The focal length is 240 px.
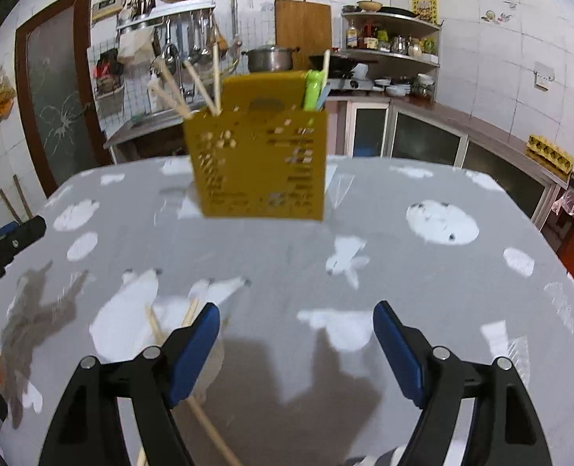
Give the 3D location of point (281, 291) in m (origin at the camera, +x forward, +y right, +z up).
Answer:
(0.208, -0.005, -0.051)

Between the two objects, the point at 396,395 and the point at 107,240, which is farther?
the point at 107,240

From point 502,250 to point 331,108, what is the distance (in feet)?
3.879

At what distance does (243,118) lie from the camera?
0.717ft

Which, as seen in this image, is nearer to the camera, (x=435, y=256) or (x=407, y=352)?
(x=407, y=352)

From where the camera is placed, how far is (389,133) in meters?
1.331

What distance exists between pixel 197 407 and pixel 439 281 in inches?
9.35

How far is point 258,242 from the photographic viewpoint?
25.8 centimetres

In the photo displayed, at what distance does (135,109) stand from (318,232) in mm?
1537

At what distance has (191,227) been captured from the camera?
28.4 centimetres

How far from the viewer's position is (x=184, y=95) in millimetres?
1164

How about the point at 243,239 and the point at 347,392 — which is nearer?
the point at 347,392

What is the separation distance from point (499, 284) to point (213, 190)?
1.145ft

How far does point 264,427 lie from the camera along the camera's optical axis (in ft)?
0.393

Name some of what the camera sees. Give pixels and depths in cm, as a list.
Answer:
- yellow perforated utensil holder (261,164): 25.0 cm
- green utensil (312,89): 24.9 cm
- grey patterned table (433,279): 20.6 cm

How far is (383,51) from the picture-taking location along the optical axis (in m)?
1.254

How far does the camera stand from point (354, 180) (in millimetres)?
348

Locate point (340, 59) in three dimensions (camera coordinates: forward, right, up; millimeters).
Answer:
(1108, 294, 991)
